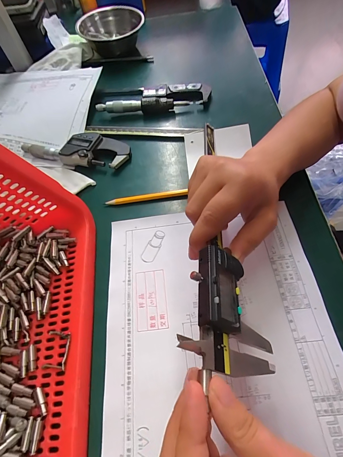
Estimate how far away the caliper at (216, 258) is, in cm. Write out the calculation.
Edge pixels: (206, 124), (273, 374)
Real size ≈ 23.6 cm
Size in the image = √((273 − 206)² + (374 − 124)²) = 259 px
Focal length ≈ 250 px
Depth = focal length × real size ÷ size in the image = 250 × 23.6 ÷ 259 = 22.8 cm
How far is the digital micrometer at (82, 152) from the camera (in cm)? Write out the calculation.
Edge pixels: (21, 148), (130, 151)
Real size ≈ 16.2 cm
Size in the image = √((130 − 21)² + (151 − 148)²) = 109 px
Depth = focal length × real size ÷ size in the image = 250 × 16.2 ÷ 109 = 37.2 cm
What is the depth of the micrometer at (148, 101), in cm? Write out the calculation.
Edge pixels: (95, 109), (211, 91)
Real size ≈ 19.3 cm
Size in the image = √((211 − 95)² + (109 − 91)²) = 117 px
Depth = focal length × real size ÷ size in the image = 250 × 19.3 ÷ 117 = 41.2 cm
